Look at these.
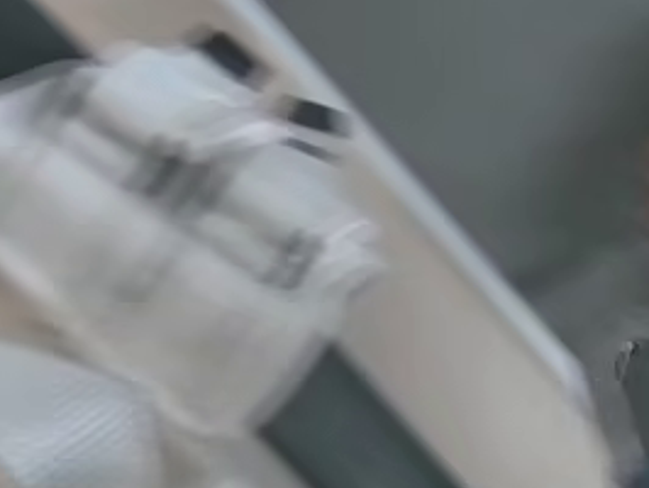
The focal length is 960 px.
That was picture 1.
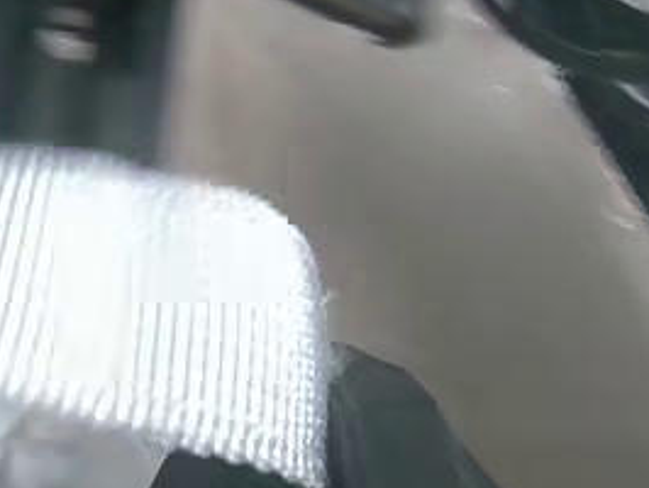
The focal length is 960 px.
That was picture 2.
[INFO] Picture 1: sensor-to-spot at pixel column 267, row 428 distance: 25.5cm
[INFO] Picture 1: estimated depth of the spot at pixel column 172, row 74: 26.2cm
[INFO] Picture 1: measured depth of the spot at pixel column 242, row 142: 25.9cm
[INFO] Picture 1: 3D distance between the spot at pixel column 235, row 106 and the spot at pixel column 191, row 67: 1.7cm
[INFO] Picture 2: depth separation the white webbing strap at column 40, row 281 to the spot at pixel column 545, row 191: 24.8cm
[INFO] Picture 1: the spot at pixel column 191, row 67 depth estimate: 27.7cm
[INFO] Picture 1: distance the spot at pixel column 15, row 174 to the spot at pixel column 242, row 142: 6.0cm
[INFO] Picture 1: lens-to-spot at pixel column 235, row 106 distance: 27.4cm
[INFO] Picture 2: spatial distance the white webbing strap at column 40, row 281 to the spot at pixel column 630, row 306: 24.3cm
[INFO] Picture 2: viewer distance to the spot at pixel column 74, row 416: 6.8cm
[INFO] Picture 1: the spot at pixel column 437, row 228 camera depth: 78.6cm
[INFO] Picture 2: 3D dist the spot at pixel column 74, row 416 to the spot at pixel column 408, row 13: 12.6cm
